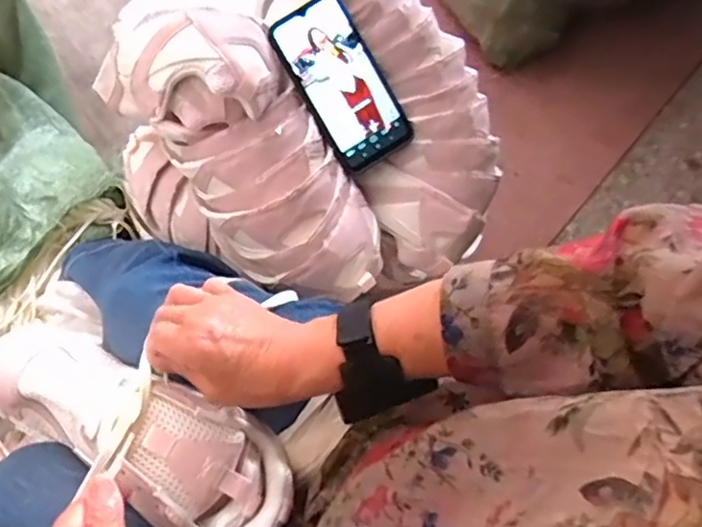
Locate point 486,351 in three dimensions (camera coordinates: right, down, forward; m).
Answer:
(0.073, 0.048, 0.349)

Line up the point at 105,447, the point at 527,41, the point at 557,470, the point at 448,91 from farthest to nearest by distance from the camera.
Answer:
the point at 527,41
the point at 448,91
the point at 105,447
the point at 557,470

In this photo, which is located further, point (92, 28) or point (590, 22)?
point (590, 22)

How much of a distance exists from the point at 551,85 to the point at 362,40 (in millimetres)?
727

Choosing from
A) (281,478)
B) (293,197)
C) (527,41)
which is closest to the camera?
(281,478)

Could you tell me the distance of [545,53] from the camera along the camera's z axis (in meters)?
1.22

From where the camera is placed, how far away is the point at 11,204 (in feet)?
2.42

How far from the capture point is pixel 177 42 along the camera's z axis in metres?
0.51

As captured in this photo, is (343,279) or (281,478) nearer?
(281,478)

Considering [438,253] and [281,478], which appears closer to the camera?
[281,478]

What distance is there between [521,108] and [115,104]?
2.586 ft

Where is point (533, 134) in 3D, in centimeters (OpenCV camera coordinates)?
(32.9, -23.9, 116.1)

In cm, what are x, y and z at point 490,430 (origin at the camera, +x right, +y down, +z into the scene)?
(6.9, 8.5, 32.1)

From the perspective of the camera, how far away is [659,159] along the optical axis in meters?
1.24

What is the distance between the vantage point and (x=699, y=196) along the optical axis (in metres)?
1.24

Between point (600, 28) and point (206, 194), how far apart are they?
959mm

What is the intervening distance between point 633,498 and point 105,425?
0.31 m

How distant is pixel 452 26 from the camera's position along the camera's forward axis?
122.3cm

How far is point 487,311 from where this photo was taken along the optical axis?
0.34m

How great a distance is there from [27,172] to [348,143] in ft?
1.54

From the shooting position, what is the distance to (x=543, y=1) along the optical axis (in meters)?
1.11

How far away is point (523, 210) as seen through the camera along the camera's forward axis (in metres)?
1.11

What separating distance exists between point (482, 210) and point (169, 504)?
0.43 m
